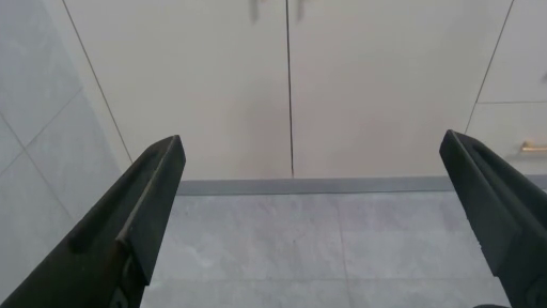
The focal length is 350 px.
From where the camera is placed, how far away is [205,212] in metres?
0.99

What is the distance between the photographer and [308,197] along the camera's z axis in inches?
39.64

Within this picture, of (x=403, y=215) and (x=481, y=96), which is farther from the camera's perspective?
(x=403, y=215)

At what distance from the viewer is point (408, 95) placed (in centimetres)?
74.0

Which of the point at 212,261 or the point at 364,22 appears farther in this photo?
the point at 212,261

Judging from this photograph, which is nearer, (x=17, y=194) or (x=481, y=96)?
(x=17, y=194)

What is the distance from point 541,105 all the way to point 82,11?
0.97 meters

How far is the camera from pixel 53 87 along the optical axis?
2.152 ft

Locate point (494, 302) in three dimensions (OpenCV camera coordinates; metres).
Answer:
(0.491, 0.329, 0.738)

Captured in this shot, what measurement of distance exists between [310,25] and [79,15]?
1.375 ft

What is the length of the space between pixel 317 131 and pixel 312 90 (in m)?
0.11

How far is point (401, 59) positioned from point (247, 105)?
0.33 m

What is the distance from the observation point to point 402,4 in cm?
61.7

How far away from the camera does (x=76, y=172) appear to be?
71.6cm

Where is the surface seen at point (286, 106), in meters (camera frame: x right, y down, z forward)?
(0.031, -0.104, 0.769)

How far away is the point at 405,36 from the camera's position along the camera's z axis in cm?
65.6

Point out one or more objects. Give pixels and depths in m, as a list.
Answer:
- double cabinet doors (287,65): 0.705 m

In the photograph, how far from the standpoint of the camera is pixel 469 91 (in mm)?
727
